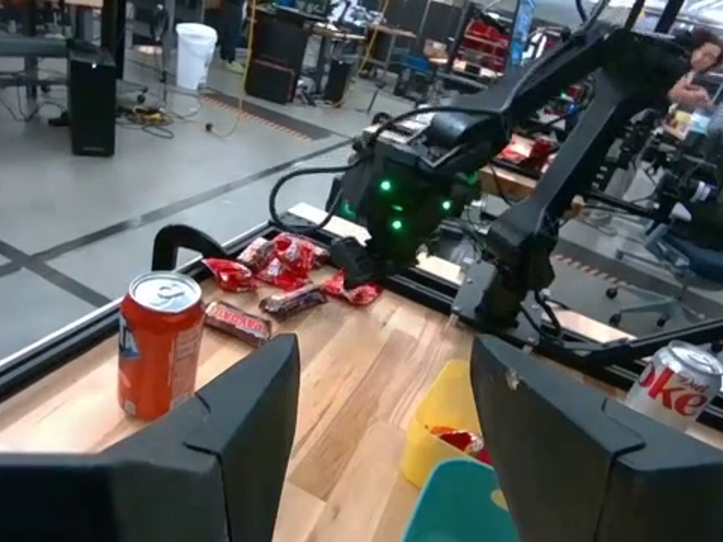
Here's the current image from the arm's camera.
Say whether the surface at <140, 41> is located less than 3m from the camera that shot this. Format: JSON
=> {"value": false}
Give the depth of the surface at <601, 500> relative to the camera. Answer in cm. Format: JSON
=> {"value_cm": 6.2}
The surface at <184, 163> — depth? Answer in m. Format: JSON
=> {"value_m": 3.410}
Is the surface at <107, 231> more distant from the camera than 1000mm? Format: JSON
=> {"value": true}
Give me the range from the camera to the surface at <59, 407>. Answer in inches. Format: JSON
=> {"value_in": 16.0}
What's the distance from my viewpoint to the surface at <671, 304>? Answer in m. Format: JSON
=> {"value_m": 3.094}
